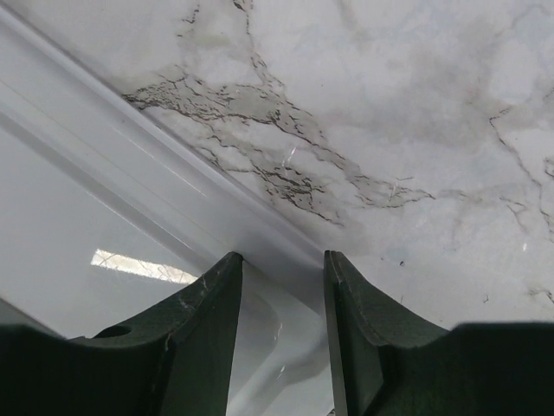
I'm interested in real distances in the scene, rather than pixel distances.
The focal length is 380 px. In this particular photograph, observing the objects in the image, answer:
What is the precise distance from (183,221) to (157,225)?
0.01 m

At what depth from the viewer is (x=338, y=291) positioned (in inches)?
3.96

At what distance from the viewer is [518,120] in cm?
15.2

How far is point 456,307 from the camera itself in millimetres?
167

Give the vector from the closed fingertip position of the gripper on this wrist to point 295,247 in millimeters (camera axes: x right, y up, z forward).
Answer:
(5, 4, 8)

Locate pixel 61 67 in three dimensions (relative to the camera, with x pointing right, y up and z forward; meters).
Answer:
(-0.084, 0.055, 0.152)

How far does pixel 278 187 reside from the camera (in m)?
0.16

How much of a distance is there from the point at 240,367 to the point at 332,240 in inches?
2.60

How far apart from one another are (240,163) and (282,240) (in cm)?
3.7

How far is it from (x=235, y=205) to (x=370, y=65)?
80 millimetres

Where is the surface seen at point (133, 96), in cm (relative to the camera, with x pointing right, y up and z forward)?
(-5.8, 4.5, 15.7)

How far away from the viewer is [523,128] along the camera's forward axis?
15.2cm

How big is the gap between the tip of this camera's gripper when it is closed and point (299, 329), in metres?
0.03

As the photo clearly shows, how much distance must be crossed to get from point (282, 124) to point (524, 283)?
0.13 metres

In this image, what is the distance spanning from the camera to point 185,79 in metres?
0.15

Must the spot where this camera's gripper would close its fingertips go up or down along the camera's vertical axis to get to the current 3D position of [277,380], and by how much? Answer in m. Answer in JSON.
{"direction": "down", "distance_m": 0.053}

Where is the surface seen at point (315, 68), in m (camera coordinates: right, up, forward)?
(0.016, 0.057, 0.152)

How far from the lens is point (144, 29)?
0.15 meters

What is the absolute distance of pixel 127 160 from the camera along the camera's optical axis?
150 mm

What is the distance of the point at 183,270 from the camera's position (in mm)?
152

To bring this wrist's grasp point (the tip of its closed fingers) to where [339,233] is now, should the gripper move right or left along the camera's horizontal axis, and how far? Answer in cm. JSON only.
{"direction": "right", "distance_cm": 2.4}

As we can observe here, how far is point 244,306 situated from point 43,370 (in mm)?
119
